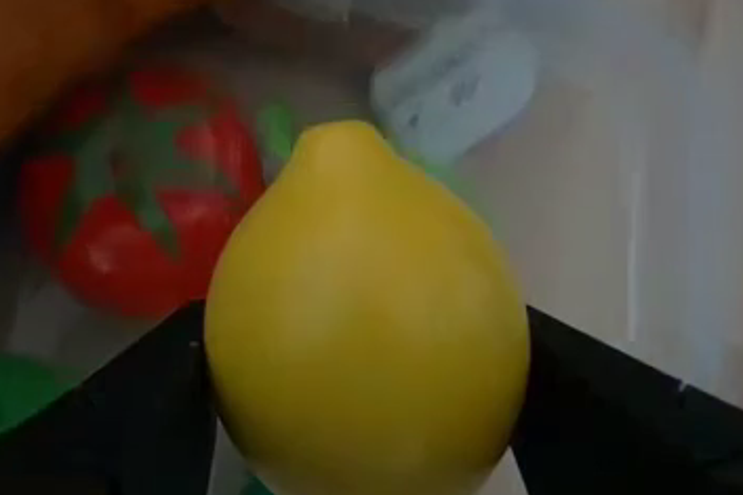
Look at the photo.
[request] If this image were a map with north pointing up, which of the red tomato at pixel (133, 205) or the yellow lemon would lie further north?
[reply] the red tomato
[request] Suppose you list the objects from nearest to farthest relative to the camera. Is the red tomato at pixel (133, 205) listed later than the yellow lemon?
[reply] yes
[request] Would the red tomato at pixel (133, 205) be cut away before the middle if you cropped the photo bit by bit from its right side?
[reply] no
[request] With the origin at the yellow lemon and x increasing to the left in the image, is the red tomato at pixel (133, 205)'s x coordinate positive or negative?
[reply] positive
